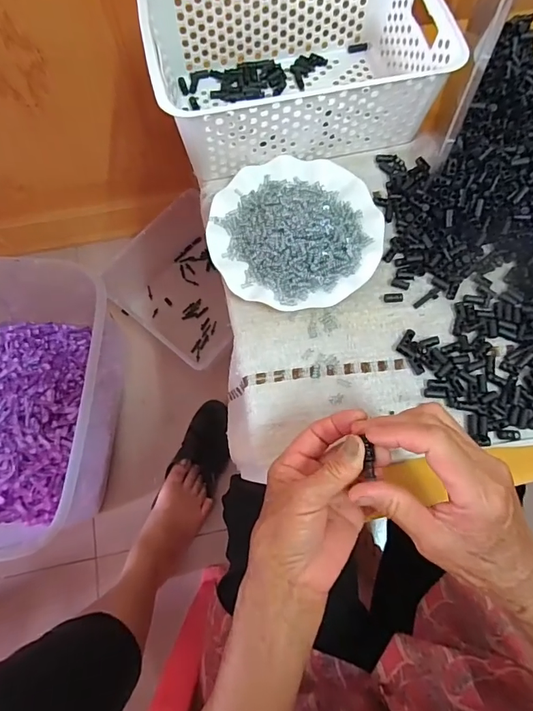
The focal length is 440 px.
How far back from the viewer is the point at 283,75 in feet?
1.77

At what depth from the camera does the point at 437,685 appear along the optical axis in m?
0.38

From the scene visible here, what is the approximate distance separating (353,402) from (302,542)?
15.8 cm

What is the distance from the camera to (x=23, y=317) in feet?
3.24

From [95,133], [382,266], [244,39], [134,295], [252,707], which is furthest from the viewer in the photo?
[134,295]

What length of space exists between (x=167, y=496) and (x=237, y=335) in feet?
1.59

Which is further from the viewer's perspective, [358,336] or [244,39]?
[244,39]

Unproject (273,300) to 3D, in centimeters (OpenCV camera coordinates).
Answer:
(0.7, -5.6, 43.6)

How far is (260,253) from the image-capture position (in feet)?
1.46

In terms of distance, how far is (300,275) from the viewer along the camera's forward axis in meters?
0.44

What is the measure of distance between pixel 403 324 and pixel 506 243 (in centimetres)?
14.3

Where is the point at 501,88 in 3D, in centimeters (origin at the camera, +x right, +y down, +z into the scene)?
(25.1, -28.5, 45.2)

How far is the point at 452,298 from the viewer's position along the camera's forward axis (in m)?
0.46

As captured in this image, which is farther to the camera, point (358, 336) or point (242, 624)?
point (358, 336)

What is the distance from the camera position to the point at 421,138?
1.685ft

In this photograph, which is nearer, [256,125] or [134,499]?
[256,125]

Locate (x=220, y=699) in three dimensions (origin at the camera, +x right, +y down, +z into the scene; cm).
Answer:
(-3.1, 23.3, 31.0)

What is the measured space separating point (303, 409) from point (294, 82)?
1.364 ft

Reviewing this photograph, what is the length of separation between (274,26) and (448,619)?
2.259 feet

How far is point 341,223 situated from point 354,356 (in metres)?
0.14

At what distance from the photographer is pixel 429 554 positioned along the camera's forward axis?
286mm

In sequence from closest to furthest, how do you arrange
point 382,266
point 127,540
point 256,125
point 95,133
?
1. point 256,125
2. point 382,266
3. point 95,133
4. point 127,540

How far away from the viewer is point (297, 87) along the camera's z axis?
538 millimetres
